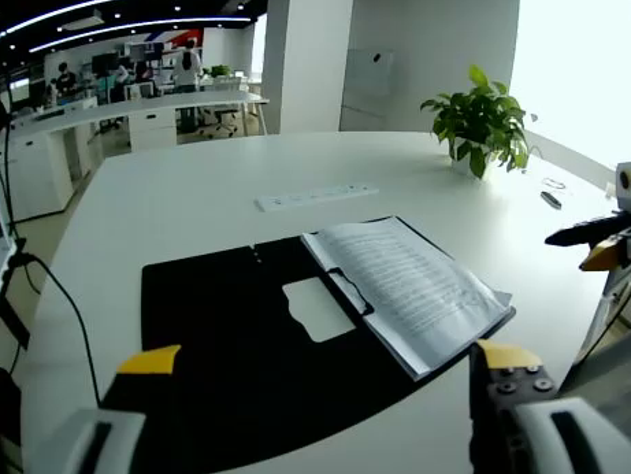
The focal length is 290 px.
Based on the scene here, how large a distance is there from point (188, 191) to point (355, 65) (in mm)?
3364

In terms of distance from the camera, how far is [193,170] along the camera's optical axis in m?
0.752

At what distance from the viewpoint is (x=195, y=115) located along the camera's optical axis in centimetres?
392.3

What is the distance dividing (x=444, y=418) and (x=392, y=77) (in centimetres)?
344.7

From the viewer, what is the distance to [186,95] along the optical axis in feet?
8.668

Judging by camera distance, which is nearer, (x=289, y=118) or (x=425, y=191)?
(x=425, y=191)

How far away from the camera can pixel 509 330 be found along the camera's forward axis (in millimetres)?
329

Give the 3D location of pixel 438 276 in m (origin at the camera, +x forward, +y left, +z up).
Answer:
(0.417, -0.190, -0.063)

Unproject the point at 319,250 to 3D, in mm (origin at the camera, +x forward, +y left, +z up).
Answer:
(459, -6, -21)

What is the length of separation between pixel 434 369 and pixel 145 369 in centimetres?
30.1

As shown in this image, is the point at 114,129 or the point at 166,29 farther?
the point at 166,29

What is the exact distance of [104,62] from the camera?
3.229 meters

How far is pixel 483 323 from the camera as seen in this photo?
32.8 cm

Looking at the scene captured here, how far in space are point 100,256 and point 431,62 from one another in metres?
3.136

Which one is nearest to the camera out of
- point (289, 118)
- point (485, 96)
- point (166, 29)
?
point (485, 96)

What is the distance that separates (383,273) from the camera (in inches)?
16.36

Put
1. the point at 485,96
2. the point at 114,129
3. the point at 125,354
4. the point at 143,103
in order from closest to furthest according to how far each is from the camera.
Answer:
the point at 125,354
the point at 485,96
the point at 143,103
the point at 114,129

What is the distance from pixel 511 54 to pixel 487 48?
0.804ft

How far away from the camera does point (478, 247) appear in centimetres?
51.0

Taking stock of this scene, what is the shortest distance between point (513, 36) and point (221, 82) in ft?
12.805

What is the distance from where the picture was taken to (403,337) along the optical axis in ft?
1.052

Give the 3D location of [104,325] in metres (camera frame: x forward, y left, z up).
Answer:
(0.295, 0.280, -0.122)

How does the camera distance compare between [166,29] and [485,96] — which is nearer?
[485,96]
